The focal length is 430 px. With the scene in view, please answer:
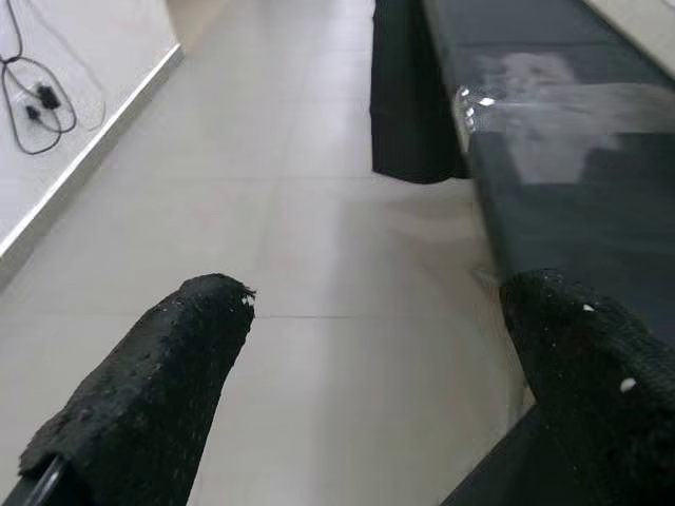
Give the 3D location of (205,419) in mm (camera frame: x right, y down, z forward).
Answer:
(-25, 31, 79)

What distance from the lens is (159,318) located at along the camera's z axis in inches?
2.97

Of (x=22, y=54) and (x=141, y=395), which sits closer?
(x=141, y=395)

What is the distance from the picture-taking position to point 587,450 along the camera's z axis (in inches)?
2.70

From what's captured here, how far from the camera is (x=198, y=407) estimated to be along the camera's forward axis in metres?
0.07

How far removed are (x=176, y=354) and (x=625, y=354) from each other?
0.227 feet

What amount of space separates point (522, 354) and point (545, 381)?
0.01m

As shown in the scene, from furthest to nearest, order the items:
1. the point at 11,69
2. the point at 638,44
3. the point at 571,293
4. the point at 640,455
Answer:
the point at 11,69 > the point at 638,44 > the point at 571,293 > the point at 640,455

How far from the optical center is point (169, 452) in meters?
0.07

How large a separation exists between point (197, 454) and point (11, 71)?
148.4 centimetres

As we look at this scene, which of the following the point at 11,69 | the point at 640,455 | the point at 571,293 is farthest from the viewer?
the point at 11,69

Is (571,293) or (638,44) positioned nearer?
(571,293)

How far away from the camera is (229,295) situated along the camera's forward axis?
0.298 ft

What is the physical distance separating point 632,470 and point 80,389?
7.9 cm

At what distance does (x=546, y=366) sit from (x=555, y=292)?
0.047 ft

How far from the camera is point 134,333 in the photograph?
0.07m

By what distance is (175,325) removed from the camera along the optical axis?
7.4cm

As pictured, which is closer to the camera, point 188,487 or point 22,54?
point 188,487

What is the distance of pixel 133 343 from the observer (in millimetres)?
70

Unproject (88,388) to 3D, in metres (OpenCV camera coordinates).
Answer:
(-0.036, 0.019, 0.061)

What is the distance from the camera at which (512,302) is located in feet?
0.32

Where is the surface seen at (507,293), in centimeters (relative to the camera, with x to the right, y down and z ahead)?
(3.9, 0.9, 10.0)
